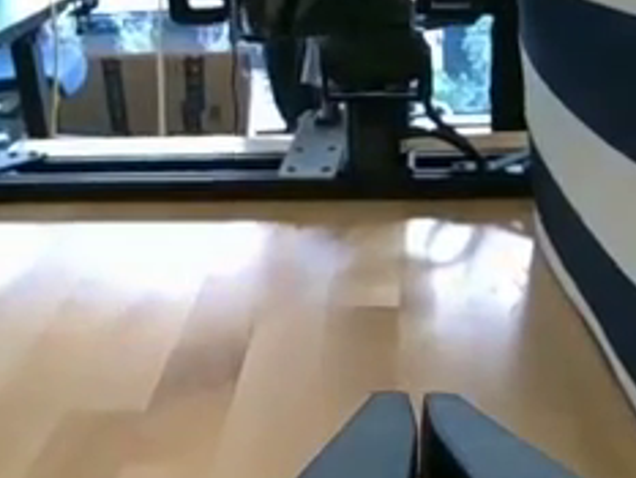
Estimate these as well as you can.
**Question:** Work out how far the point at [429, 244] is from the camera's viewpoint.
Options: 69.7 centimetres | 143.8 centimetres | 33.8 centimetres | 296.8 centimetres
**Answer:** 69.7 centimetres

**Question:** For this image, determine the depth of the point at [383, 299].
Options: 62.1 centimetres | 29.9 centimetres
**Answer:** 62.1 centimetres

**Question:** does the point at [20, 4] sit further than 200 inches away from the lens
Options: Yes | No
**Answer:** No

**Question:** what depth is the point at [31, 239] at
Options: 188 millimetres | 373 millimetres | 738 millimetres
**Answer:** 738 millimetres

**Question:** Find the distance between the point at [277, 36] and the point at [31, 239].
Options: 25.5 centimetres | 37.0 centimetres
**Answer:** 37.0 centimetres

